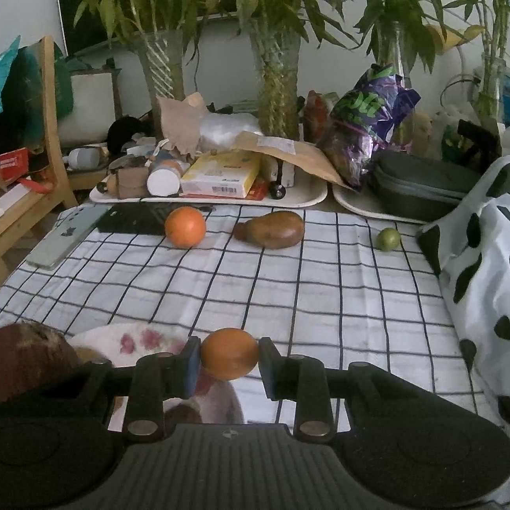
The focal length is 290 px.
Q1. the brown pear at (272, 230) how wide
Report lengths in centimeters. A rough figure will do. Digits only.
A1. 4

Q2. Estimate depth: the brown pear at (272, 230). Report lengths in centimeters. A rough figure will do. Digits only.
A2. 34

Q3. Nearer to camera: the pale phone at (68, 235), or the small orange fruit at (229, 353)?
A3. small orange fruit

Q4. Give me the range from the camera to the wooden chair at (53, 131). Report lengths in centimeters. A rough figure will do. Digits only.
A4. 71

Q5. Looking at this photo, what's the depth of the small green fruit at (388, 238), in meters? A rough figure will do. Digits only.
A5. 0.32

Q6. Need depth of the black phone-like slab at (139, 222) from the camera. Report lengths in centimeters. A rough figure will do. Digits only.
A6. 42

